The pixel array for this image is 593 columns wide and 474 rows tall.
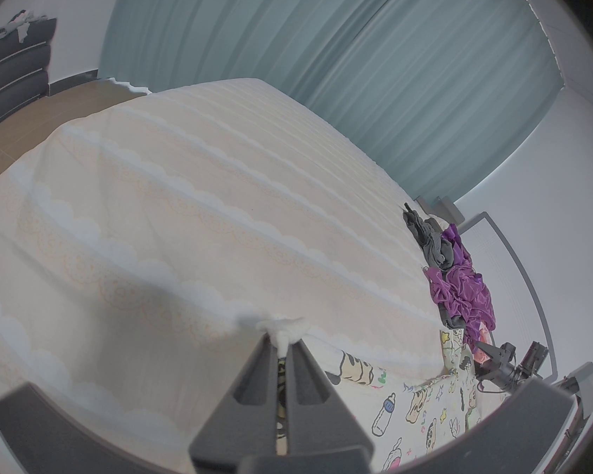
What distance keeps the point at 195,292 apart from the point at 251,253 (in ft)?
0.175

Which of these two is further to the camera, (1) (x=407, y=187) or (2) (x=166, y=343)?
(1) (x=407, y=187)

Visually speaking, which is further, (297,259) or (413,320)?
(413,320)

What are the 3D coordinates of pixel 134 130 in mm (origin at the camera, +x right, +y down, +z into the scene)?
(-169, -116, 133)

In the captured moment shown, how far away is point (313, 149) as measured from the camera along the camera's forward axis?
0.397 meters

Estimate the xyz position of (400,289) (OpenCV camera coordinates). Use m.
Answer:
(0.162, 0.079, 0.259)

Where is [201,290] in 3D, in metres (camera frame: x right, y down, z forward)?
(-0.058, 0.033, 0.101)

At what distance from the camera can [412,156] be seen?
1.253 metres

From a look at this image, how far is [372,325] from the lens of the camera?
0.173 meters

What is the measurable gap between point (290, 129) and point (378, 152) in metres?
1.113

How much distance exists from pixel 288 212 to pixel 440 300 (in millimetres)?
382

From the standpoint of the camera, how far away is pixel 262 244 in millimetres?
151

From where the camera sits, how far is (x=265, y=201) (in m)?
0.188

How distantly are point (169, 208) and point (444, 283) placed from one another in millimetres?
508

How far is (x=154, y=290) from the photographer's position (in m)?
0.083

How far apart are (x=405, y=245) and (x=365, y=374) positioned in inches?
14.62

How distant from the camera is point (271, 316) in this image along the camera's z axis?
11.8cm

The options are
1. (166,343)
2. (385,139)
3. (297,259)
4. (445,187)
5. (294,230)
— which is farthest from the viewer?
(445,187)

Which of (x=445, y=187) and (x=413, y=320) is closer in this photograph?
(x=413, y=320)

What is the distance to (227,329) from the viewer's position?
9.6 cm

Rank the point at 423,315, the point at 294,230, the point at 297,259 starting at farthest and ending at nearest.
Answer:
the point at 423,315, the point at 294,230, the point at 297,259

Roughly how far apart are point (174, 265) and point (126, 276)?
0.098 ft

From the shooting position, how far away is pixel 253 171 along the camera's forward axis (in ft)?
0.679
